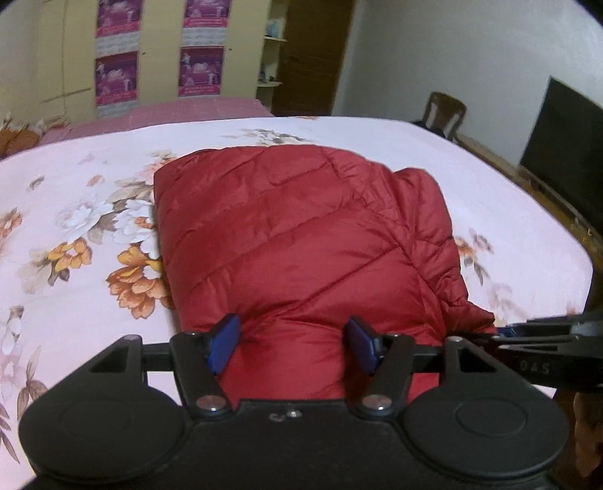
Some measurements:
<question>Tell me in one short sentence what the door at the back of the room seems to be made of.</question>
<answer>The door seems to be made of brown wood.</answer>
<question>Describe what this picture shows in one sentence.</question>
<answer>A black gripper with blue-tipped fingers is in front of a folded red quilted garment lying on a pale floral cloth, with a chair, a dark screen and a door in the room behind.</answer>
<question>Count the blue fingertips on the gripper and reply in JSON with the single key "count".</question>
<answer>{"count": 2}</answer>
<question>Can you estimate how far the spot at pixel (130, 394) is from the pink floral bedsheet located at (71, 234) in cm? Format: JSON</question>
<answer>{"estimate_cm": 29.3}</answer>
